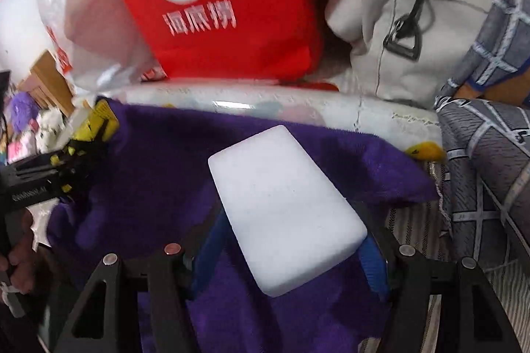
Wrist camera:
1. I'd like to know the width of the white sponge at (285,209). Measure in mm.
Roughly 47 mm.
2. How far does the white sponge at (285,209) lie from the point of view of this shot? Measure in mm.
Roughly 90 mm.
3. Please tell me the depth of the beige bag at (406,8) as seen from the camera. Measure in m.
Roughly 0.143 m.
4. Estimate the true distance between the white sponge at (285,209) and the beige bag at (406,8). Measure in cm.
Roughly 17.9 cm.
